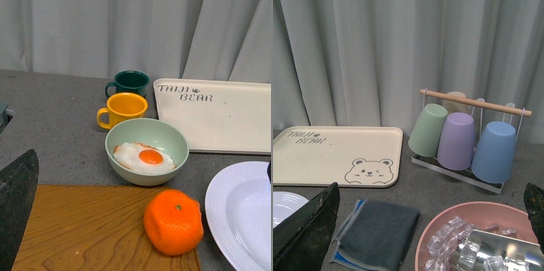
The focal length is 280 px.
What is the forward (approach-axis) distance from the jaw tips to the wooden cutting board seen at (92, 229)?
(a) 568 mm
(b) 81 mm
(c) 155 mm
(d) 297 mm
Answer:
(c)
How far away is the orange seen at (173, 221) from the hand's fingertips?
(a) 248 mm
(b) 124 mm
Answer:
(a)
Which side of the fingers is the wooden cutting board seen at (92, 229) on, and how far over?
(a) 54 mm left
(b) 54 mm right
Answer:
(a)
Along the gripper's pointing direction, how far is the fingertip plane from the plate seen at (247, 220)?
(a) 183 mm
(b) 282 mm
(c) 433 mm
Answer:
(a)
How far must the end effector travel sideways and vertically to aim directly at the plate seen at (247, 220)?
(a) 166 mm left, then 270 mm down
(b) 166 mm left, then 270 mm up
(c) 166 mm right, then 270 mm up
(d) 166 mm right, then 270 mm down
Answer:
(d)
